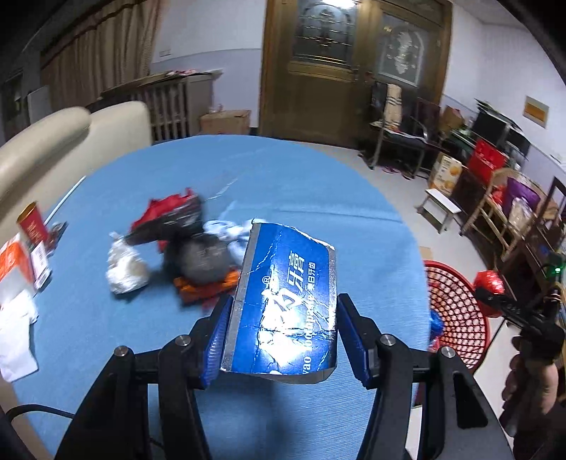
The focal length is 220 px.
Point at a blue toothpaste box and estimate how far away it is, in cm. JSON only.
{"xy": [282, 326], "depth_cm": 9.8}
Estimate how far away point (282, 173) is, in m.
0.47
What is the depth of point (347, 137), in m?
2.44
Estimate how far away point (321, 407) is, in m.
0.16
